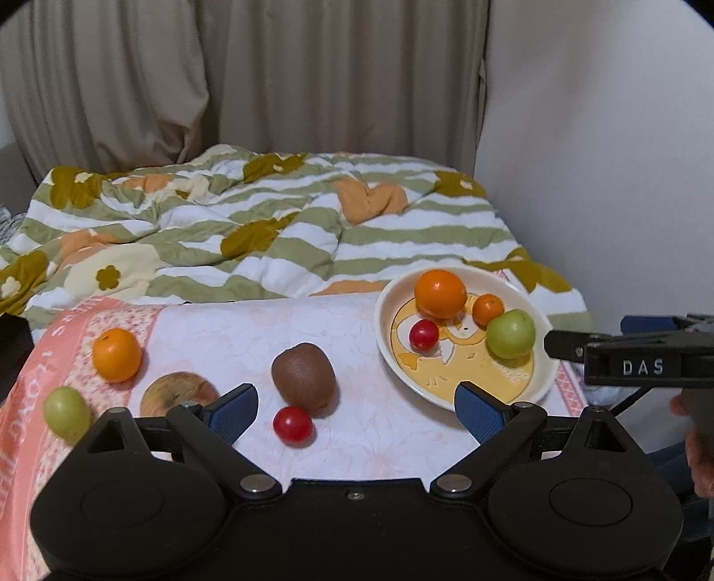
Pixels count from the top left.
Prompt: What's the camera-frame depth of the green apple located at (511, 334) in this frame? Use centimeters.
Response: Around 30.5 centimeters.

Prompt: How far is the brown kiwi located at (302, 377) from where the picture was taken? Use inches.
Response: I'd say 10.7 inches.

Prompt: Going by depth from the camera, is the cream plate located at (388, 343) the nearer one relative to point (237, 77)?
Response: Yes.

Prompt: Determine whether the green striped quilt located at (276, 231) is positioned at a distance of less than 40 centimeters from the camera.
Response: No.

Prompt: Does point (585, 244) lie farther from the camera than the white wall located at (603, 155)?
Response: Yes.

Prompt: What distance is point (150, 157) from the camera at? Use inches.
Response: Somewhere near 42.7 inches.

